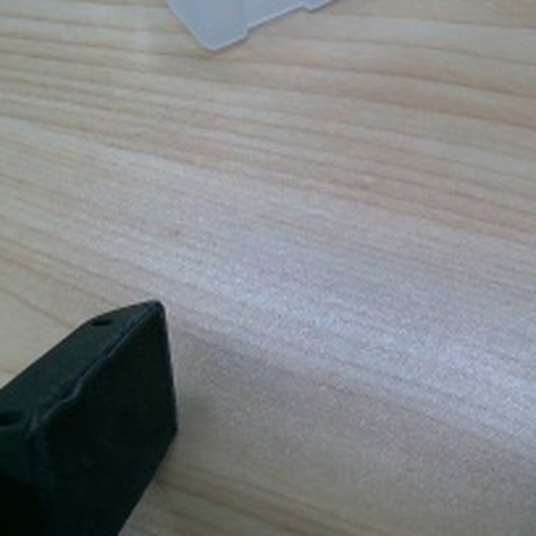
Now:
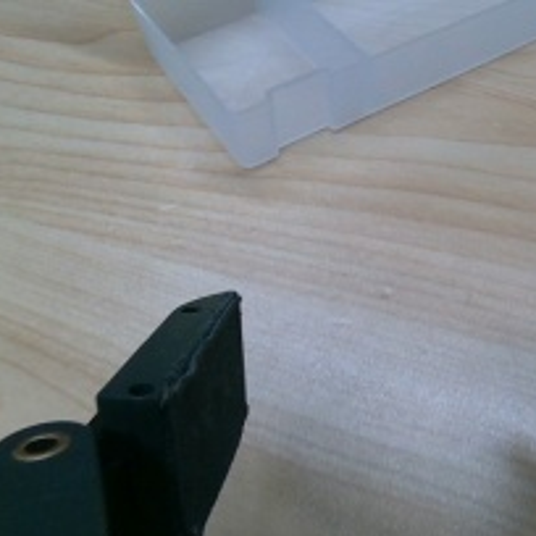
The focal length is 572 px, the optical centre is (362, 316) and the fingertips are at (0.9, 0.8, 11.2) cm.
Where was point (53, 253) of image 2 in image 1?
out of view
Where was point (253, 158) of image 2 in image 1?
[218, 40]
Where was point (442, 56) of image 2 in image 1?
out of view
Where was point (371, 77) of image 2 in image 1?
out of view
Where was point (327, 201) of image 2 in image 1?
[301, 85]
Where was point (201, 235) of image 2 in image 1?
[160, 122]
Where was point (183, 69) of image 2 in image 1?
out of view
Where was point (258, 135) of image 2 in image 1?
[224, 14]
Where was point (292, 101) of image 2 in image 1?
out of view
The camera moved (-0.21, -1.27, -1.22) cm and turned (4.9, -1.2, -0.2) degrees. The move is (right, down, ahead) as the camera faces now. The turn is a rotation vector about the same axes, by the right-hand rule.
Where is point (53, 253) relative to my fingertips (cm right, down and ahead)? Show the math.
In image 1: out of view, so can't triangulate
Depth by eye ≈ 14.7 cm
Right of the camera = (x − centre x) × depth ÷ focal length = (53 − 362) × 14.7 ÷ 572 = -7.9 cm
Down from the camera = (y − centre y) × depth ÷ focal length = (253 − 316) × 14.7 ÷ 572 = -1.6 cm
From the fingertips = (right, down, depth) − fingertips = (-7.9, -1.6, 14.7) − (0.9, 0.8, 11.2) = (-8.8, -2.4, 3.5) cm
Would the fingertips close on that exact spot? no
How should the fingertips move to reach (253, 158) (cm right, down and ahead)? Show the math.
In image 1: (218, 40)
Lens distortion: small
With the camera's turn undone = (218, 40) rotated by (-4.9, 1.2, 0.2) degrees = (236, 99)
Shift in y = 99 − 158 = -59 px
Pixels from centre = 99 − 316 = -217 px
Depth = (focal length × move down − pixels from centre × move ahead) ÷ shift = (572 × (-1.27) − (-217) × (-1.22)) ÷ (-59) = (-726.44 − 264.74) ÷ (-59) = -991.18 ÷ (-59) = 16.8 cm
Right of the camera = (x − centre x) × depth ÷ focal length = (253 − 362) × 16.8 ÷ 572 = -3.2 cm
Down from the camera = (y − centre y) × depth ÷ focal length = (158 − 316) × 16.8 ÷ 572 = -4.6 cm
From the fingertips = (right, down, depth) − fingertips = (-3.2, -4.6, 16.8) − (0.9, 0.8, 11.2) = (-4.1, -5.4, 5.6) cm
Would the fingertips close on that exact spot? no
